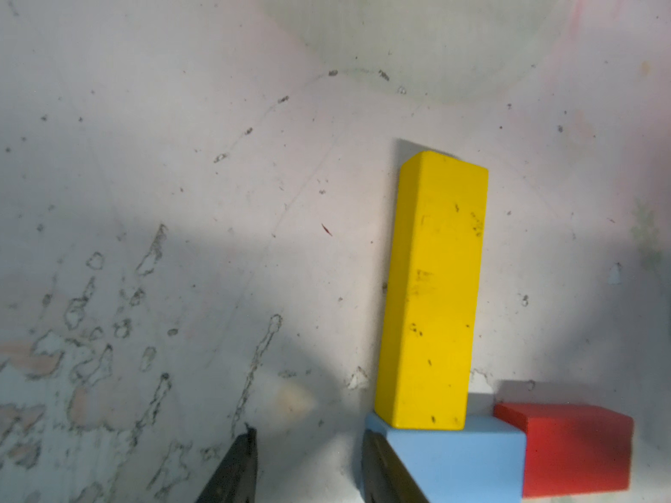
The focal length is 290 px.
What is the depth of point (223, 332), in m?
0.09
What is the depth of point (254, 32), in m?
0.10
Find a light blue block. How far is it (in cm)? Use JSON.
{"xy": [465, 467], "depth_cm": 10.1}
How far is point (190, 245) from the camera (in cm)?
9.2
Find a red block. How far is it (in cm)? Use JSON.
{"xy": [579, 437], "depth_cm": 11.5}
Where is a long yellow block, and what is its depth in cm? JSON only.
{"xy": [425, 359], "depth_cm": 9.7}
